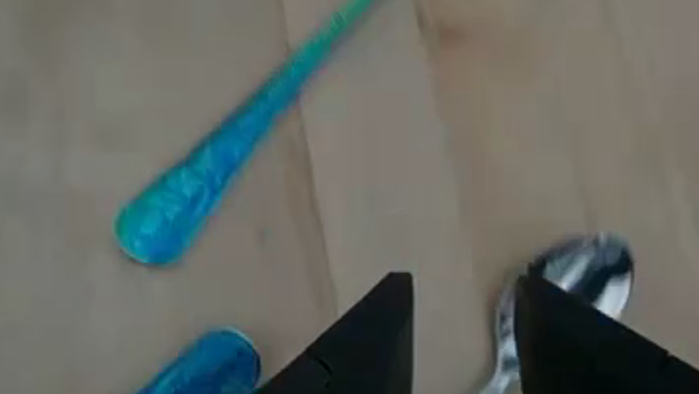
> Let me check the distance from the surface at (169, 16) to the surface at (652, 18).
Around 18.9 cm.
> Quick one: depth of the surface at (423, 328)?
Around 19.2 cm.
> How far does the camera sit from the surface at (652, 18)?
Around 25.2 cm.
> Depth-wise, which is further back, the surface at (98, 336) or the surface at (169, 16)?
The surface at (169, 16).
